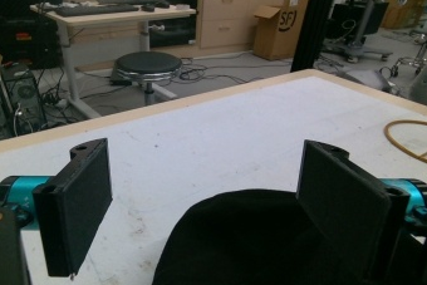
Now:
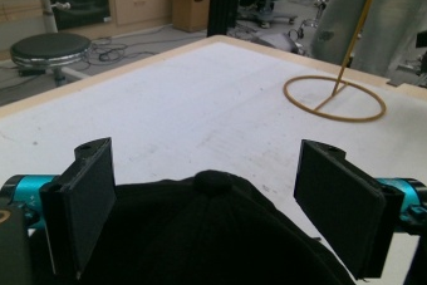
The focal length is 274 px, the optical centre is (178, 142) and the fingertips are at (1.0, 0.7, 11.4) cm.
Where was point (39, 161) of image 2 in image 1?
[161, 161]
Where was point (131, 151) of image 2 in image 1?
[237, 165]
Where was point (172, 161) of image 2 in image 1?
[274, 180]
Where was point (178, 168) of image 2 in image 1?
[280, 188]
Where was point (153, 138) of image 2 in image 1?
[256, 158]
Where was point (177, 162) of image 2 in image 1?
[279, 182]
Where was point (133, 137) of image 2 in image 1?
[238, 154]
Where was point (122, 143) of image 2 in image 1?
[229, 157]
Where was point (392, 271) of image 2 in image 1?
out of view
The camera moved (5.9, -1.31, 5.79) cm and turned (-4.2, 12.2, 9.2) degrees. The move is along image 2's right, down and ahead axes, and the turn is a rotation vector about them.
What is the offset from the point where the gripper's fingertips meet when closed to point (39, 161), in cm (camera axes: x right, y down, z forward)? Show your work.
Match in image 1: (161, 161)
Lens distortion: small
Corrected for the turn = (161, 161) rotated by (4.2, -12.2, -9.2) degrees = (103, 149)
Parallax in x = 103 - 39 = 64 px
Pixels from centre = 103 - 178 = -75 px
Depth = (focal length * move right - pixels from centre * move ahead) / parallax = (274 * 5.9 - (-75) * 5.79) / 64 = (1616.6 - (-434.25)) / 64 = 2050.85 / 64 = 32.0 cm
Right of the camera: about -16.4 cm
Down from the camera: about 2.2 cm
From the fingertips = (right, down, depth) - fingertips = (-16.4, 2.2, 32.0) - (1.0, 0.7, 11.4) = (-17.4, 1.5, 20.6) cm
Is that point where the fingertips would close? no
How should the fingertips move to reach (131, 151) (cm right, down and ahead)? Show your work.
Match in image 1: (237, 165)
Lens distortion: small
Corrected for the turn = (237, 165) rotated by (4.2, -12.2, -9.2) degrees = (179, 140)
Parallax in x = 179 - 131 = 48 px
Pixels from centre = 179 - 178 = 1 px
Depth = (focal length * move right - pixels from centre * move ahead) / parallax = (274 * 5.9 - 1 * 5.79) / 48 = (1616.6 - 5.79) / 48 = 1610.81 / 48 = 33.6 cm
Right of the camera = (x - centre x) * depth / focal length = (131 - 178) * 33.6 / 274 = -5.8 cm
Down from the camera = (y - centre y) * depth / focal length = (151 - 142) * 33.6 / 274 = 1.1 cm
From the fingertips = (right, down, depth) - fingertips = (-5.8, 1.1, 33.6) - (1.0, 0.7, 11.4) = (-6.8, 0.4, 22.2) cm
Is that point where the fingertips would close? no
